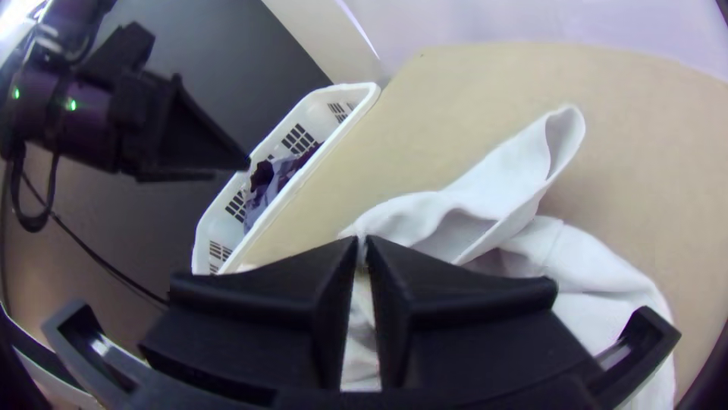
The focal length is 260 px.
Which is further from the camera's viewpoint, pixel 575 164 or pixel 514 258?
pixel 575 164

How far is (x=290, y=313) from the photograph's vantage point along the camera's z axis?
0.036m

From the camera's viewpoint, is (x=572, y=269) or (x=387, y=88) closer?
(x=572, y=269)

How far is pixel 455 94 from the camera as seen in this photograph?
32.9 centimetres

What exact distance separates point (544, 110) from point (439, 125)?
131 millimetres

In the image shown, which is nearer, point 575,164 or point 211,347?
point 211,347

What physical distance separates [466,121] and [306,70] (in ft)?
3.844

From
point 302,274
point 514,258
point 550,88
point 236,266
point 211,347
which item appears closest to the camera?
point 211,347

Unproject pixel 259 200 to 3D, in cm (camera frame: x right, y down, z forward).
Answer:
(-25.4, 6.5, 59.4)

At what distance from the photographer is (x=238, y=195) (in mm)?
724

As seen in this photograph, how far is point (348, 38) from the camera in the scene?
0.889 meters

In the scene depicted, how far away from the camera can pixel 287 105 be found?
48.49 inches

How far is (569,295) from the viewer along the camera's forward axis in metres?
0.107

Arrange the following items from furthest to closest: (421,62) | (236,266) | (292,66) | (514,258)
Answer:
(292,66) → (421,62) → (236,266) → (514,258)

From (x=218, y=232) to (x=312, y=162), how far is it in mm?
467

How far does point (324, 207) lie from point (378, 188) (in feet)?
0.276

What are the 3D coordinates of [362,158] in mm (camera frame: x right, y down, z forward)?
(-2, -22, 362)

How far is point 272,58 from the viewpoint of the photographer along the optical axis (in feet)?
3.759

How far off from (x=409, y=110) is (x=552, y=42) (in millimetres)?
251

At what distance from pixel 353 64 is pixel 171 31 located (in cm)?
88.4

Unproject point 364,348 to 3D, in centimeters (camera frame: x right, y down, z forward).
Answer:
(0.0, 9.4, 11.8)

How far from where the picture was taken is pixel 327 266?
0.063 meters

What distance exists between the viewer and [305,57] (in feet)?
4.092
